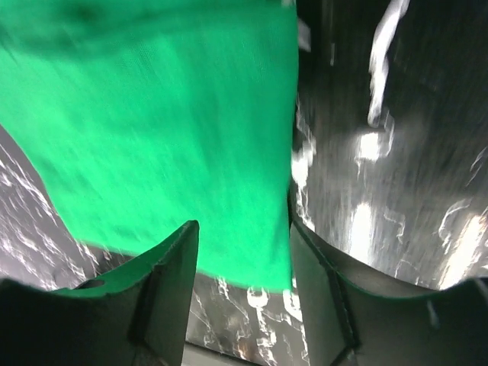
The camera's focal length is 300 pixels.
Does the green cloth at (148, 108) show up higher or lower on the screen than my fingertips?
Higher.
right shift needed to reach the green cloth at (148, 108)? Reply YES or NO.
NO.
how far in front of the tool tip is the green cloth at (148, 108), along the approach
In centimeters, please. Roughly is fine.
About 5 cm.
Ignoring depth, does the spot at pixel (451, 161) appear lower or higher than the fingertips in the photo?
Higher.
